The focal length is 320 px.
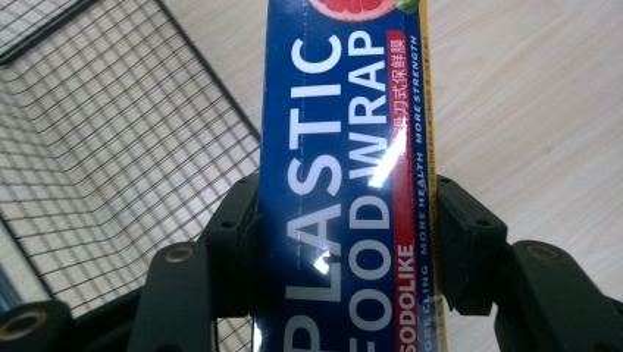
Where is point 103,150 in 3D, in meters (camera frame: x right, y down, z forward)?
(-0.165, -0.020, 0.252)

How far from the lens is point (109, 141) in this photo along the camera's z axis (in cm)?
25.2

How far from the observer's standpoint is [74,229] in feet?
0.811

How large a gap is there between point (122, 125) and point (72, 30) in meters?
0.091

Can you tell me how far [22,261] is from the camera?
0.814ft

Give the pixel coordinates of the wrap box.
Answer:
[346,182]

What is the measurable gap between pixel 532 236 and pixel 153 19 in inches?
13.55

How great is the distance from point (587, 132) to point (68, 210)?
1.341ft

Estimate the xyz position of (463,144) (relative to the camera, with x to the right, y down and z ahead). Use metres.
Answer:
(0.119, -0.024, 0.246)

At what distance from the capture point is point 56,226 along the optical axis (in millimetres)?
248

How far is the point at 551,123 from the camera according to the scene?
24.5 centimetres

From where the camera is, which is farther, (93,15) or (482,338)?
(93,15)

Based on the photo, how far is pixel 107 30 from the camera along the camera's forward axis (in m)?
0.257

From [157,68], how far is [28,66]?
108 mm

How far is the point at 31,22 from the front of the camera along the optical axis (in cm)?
25.8

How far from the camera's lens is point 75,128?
0.832 ft
